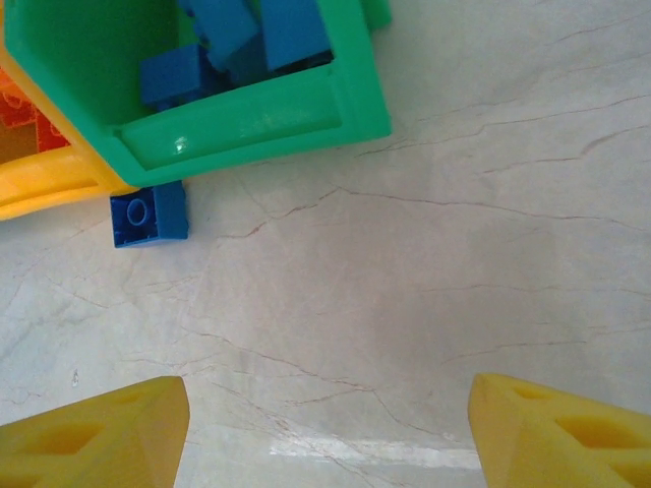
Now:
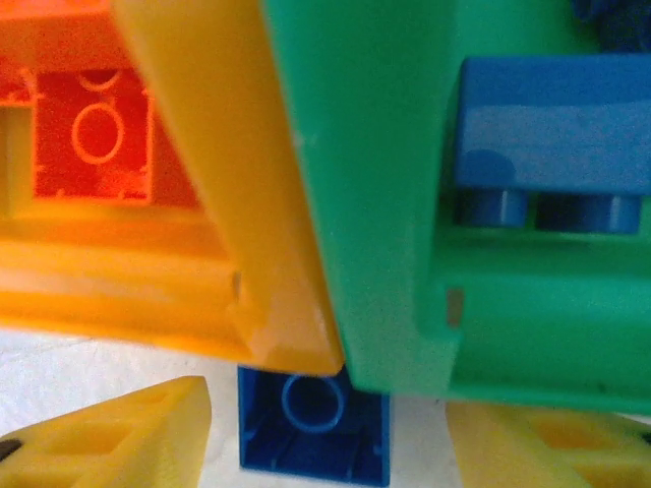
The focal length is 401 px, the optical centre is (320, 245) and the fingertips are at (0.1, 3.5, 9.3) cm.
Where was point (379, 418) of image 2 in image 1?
[154, 206]
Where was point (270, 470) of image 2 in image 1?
[124, 244]
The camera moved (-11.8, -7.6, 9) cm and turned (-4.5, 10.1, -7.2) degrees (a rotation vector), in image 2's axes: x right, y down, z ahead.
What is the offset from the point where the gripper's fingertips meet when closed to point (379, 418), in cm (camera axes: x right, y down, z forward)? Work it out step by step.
Same point in image 1: (154, 206)
Lens distortion: small
Corrected for the turn = (154, 206) rotated by (4.5, -10.1, 7.2) degrees = (70, 141)
Parallax in x = 70 - 379 = -309 px
Pixels from centre = 70 - 320 = -250 px
Depth = (focal length × move right - pixels from centre × move ahead) / parallax = (401 × (-11.8) - (-250) × 9) / (-309) = (-4731.8 - (-2250)) / (-309) = -2481.8 / (-309) = 8.0 cm
Right of the camera = (x - centre x) × depth / focal length = (379 - 320) × 8.0 / 401 = 1.2 cm
Down from the camera = (y - centre y) × depth / focal length = (418 - 245) × 8.0 / 401 = 3.5 cm
Offset = (right, down, depth) - fingertips = (1.2, 3.5, 8.0) - (0.1, 3.5, 9.3) = (1.1, 0.0, -1.3) cm
Would the fingertips close on that exact spot? yes
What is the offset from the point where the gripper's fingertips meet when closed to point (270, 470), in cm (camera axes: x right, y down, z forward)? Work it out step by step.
Same point in image 1: (124, 244)
Lens distortion: small
Corrected for the turn = (124, 244) rotated by (4.5, -10.1, 7.2) degrees = (30, 178)
Parallax in y = 178 - 470 = -292 px
Pixels from centre = 178 - 245 = -67 px
Depth = (focal length × move down - pixels from centre × move ahead) / parallax = (401 × (-7.6) - (-67) × 9) / (-292) = (-3047.6 - (-603)) / (-292) = -2444.6 / (-292) = 8.4 cm
Right of the camera = (x - centre x) × depth / focal length = (270 - 320) × 8.4 / 401 = -1.0 cm
Down from the camera = (y - centre y) × depth / focal length = (470 - 245) × 8.4 / 401 = 4.7 cm
Offset = (right, down, depth) - fingertips = (-1.0, 4.7, 8.4) - (0.1, 3.5, 9.3) = (-1.1, 1.2, -0.9) cm
Would the fingertips close on that exact spot? yes
